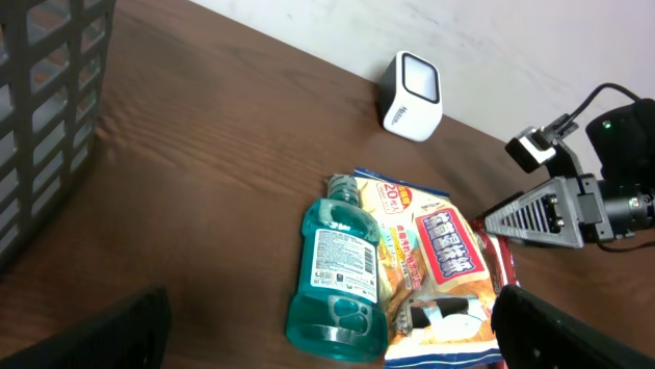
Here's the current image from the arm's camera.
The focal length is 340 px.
The real-world distance between point (576, 67) and point (237, 119) is approximately sixty-two centimetres.
In the real scene, point (578, 16) and point (227, 179) are separated by sixty-two centimetres, point to point.
The z-distance from the camera to point (103, 148) is twenty-eight centimetres.
